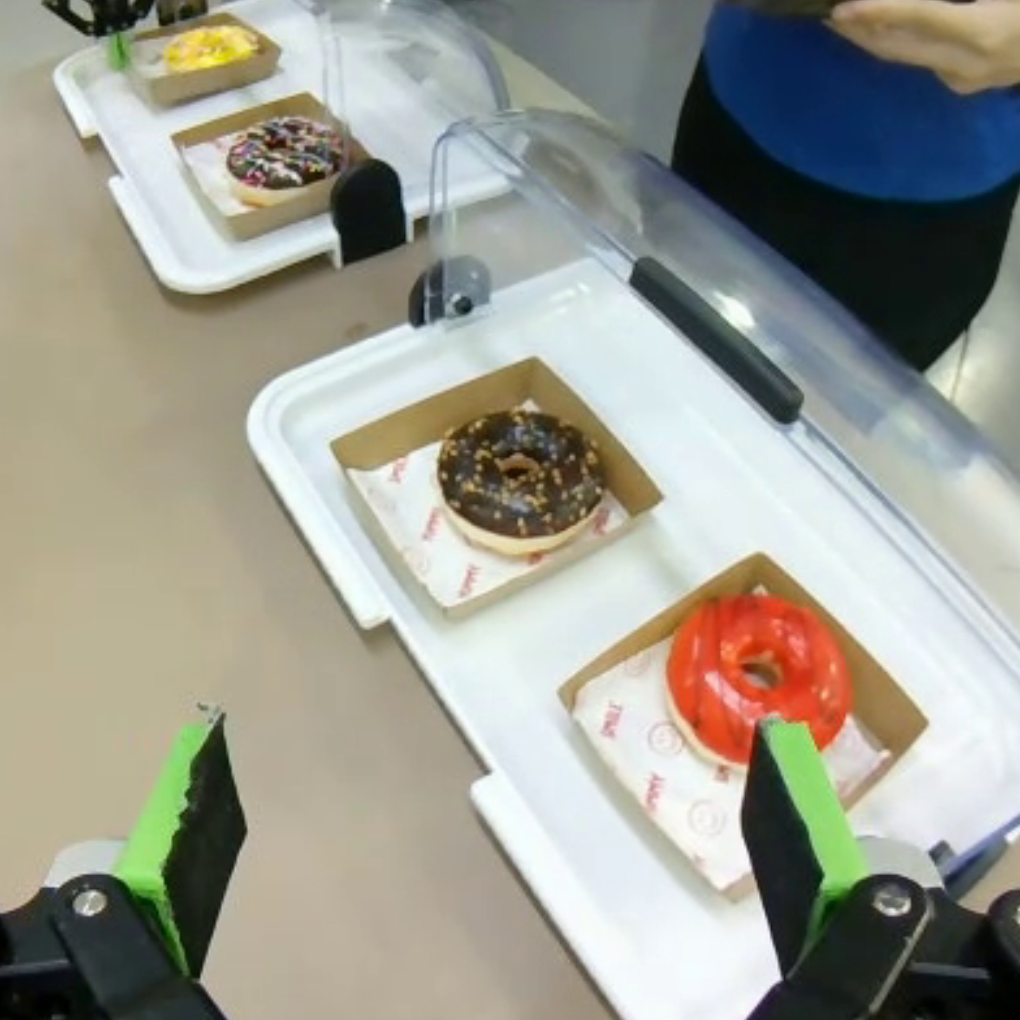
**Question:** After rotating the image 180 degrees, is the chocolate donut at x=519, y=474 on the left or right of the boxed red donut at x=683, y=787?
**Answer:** right

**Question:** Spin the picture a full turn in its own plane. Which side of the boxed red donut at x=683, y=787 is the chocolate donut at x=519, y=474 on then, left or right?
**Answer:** left

